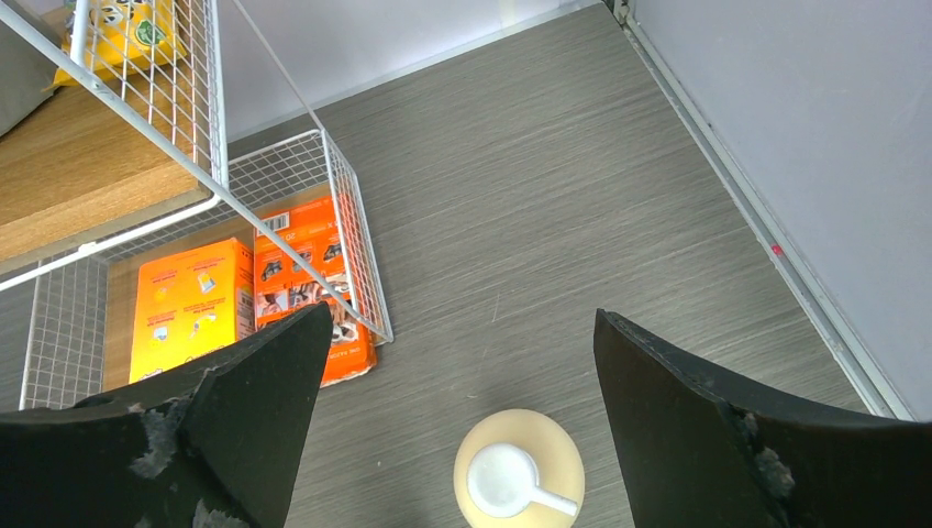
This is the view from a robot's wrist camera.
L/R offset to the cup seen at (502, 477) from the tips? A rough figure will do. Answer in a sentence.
With respect to the gripper tips, the lateral displacement of the cup seen at (502, 477) is 2 cm to the right.
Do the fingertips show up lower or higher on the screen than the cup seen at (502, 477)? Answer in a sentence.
The fingertips are higher in the image.
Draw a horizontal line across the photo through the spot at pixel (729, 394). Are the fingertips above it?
Yes.
